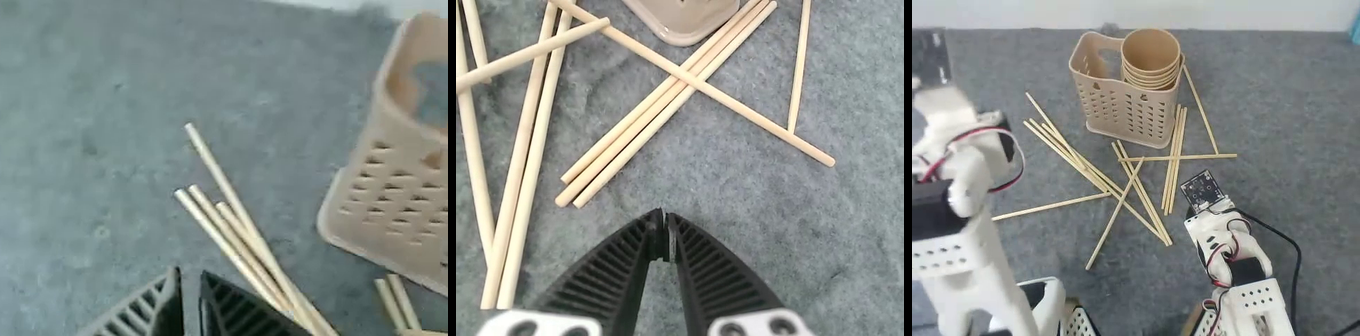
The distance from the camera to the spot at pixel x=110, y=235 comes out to 37 centimeters.
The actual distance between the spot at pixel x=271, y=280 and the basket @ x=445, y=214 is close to 13 centimeters.
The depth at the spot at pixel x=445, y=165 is 26 centimeters.
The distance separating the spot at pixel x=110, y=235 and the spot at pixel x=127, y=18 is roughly 22 centimeters.
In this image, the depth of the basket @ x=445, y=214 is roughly 29 centimeters.
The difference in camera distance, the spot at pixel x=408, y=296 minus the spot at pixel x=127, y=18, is -13 centimeters.
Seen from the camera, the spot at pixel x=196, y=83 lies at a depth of 45 centimeters.
